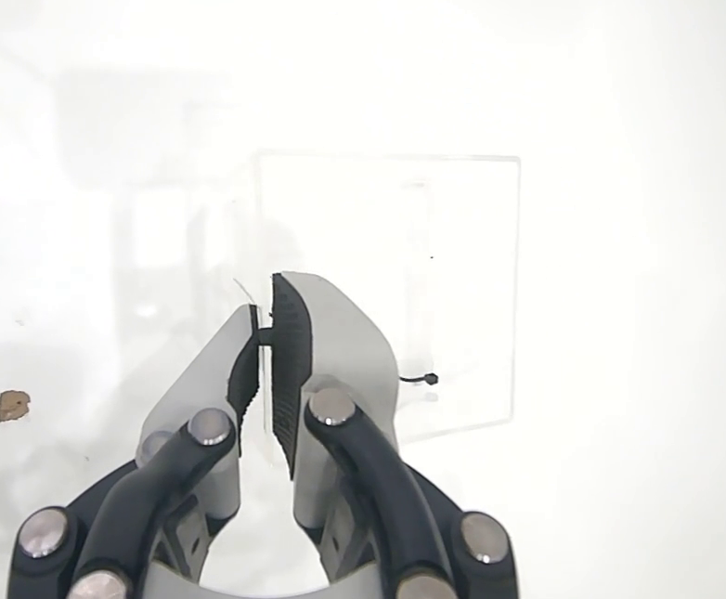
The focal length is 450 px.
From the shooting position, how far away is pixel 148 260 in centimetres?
16.1

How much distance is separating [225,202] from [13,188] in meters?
0.077

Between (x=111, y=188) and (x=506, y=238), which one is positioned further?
(x=506, y=238)

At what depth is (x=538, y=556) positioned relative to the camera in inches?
10.36

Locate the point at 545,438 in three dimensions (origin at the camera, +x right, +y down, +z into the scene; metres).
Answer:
(0.091, 0.071, 0.248)

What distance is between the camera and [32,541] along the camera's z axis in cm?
6.2

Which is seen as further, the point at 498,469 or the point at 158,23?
the point at 498,469

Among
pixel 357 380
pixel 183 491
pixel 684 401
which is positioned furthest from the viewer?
pixel 684 401

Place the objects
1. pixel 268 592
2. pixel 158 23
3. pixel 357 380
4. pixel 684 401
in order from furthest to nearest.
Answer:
pixel 684 401, pixel 268 592, pixel 158 23, pixel 357 380

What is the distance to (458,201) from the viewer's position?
0.205 m

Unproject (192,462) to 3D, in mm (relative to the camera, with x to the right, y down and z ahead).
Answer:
(-30, 29, 75)

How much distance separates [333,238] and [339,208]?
0.041ft

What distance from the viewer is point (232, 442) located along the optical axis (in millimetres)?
79

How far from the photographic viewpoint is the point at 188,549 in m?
0.077

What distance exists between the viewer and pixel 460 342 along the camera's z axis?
0.218 metres

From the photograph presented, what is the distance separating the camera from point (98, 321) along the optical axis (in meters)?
0.158

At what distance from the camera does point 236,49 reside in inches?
6.25

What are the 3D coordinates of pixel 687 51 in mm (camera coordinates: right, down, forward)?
(164, -125, 237)

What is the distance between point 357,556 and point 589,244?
204 mm

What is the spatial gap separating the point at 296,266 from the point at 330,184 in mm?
36

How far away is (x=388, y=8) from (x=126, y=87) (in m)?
0.110

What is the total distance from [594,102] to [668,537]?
26.1 cm
